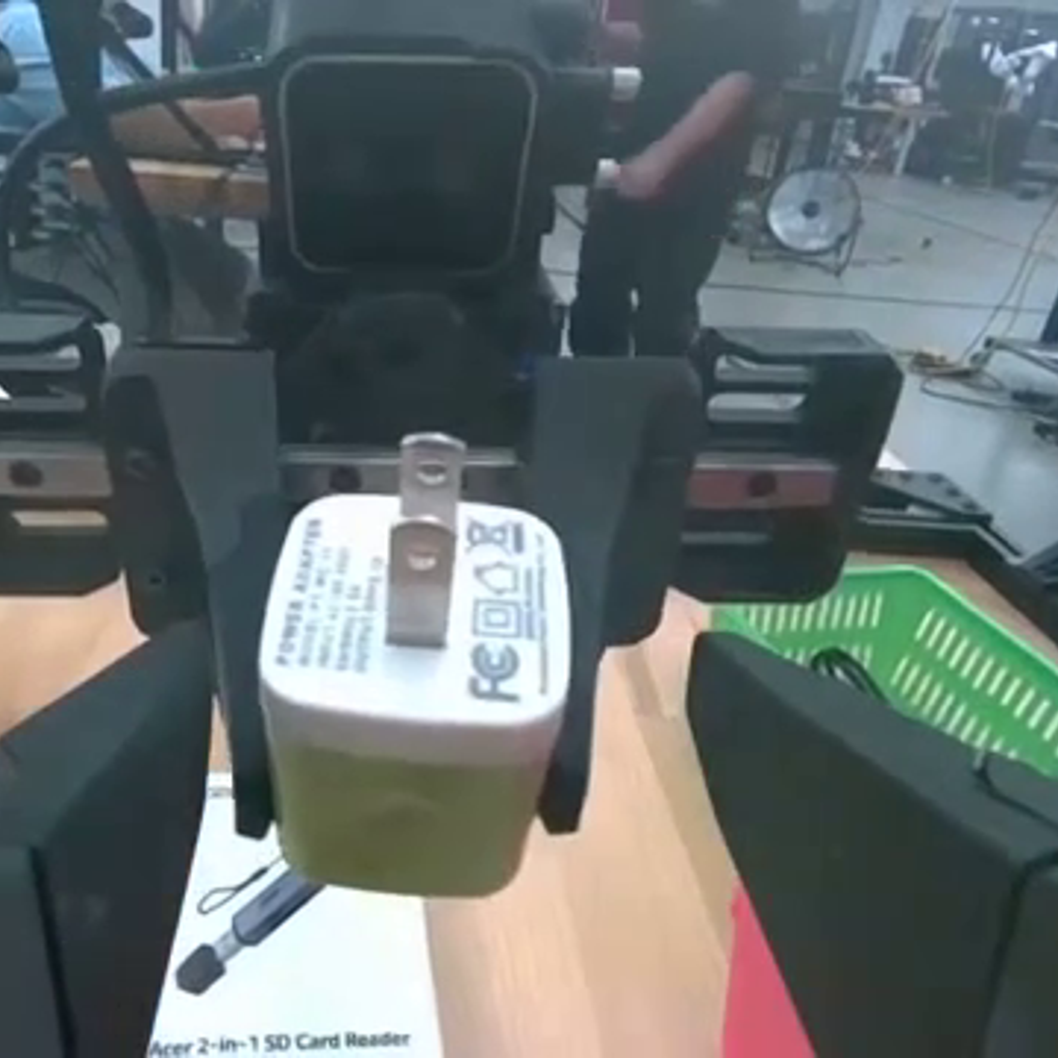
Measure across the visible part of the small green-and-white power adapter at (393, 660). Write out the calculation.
Real size ≈ 3.2 cm
Endpoints: (261, 644), (565, 682)
Size in pixels = √((565 - 261)² + (682 - 644)²) = 306 px
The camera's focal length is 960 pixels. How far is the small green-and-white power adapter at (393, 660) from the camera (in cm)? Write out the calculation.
Depth = focal length · real size / size in pixels = 960 · 3.2 / 306 = 10.0 cm
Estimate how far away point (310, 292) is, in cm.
18.3
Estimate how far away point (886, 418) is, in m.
0.182
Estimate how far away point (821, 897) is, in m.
0.083
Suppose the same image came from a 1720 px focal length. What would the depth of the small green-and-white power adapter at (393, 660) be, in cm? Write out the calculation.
Depth = focal length · real size / size in pixels = 1720 · 3.2 / 306 = 18.0 cm
